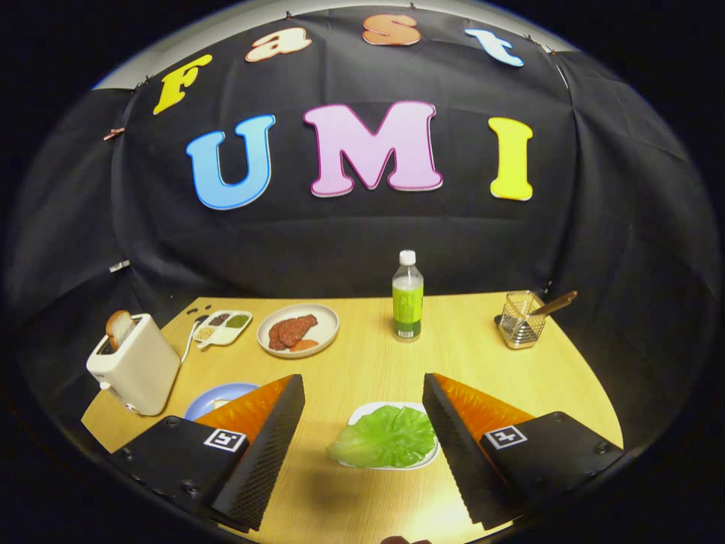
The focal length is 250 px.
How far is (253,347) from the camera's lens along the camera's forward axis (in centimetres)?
51.0

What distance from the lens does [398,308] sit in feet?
1.505

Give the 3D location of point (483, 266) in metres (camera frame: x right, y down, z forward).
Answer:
(0.370, -0.023, 0.695)

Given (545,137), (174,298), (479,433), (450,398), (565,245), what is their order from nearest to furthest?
1. (479,433)
2. (450,398)
3. (545,137)
4. (565,245)
5. (174,298)

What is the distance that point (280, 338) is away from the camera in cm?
49.9

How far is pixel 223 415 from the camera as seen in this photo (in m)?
0.081

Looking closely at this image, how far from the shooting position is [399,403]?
12.85 inches

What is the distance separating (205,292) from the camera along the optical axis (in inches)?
32.46

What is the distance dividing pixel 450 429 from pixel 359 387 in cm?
33.5

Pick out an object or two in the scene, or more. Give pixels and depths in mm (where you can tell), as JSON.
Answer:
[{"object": "green lettuce leaf", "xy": [385, 437]}, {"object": "cream toaster", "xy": [134, 366]}, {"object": "small white tray", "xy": [367, 410]}, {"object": "green bottle", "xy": [408, 298], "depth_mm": 438}, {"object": "blue plate", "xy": [219, 392], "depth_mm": 338}, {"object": "wooden-handled utensil", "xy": [559, 304], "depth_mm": 341}]

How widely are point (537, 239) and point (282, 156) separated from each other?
823 millimetres

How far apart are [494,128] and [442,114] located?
0.525 feet

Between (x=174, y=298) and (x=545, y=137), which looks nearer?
(x=545, y=137)

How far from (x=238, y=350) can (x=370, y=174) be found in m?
0.601

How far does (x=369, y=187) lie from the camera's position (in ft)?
2.039

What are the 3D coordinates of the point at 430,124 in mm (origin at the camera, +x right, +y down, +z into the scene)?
(179, -461, 539)

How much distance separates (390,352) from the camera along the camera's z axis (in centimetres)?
45.9

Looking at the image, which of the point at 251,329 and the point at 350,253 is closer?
the point at 251,329
